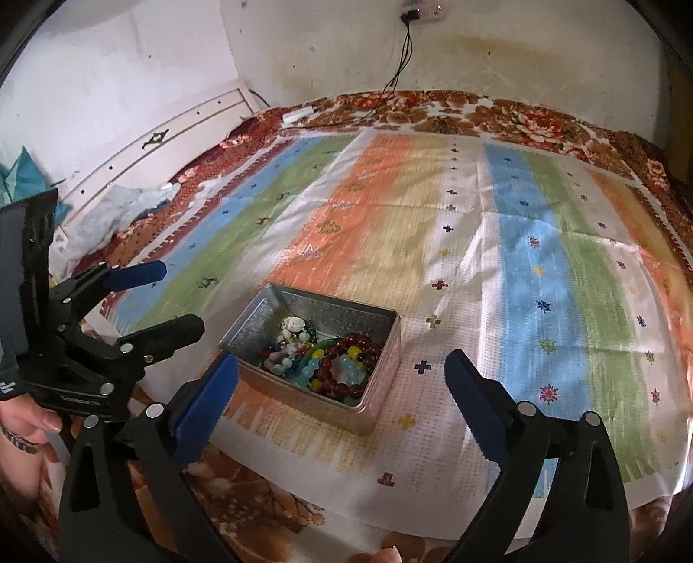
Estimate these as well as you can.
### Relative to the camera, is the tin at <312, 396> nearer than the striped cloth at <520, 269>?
yes

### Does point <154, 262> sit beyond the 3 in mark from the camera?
yes

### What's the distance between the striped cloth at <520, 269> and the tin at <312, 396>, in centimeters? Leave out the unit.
30.4

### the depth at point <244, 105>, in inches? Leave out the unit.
43.1

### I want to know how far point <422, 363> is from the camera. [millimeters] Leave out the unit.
241

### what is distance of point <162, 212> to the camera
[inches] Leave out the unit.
24.7

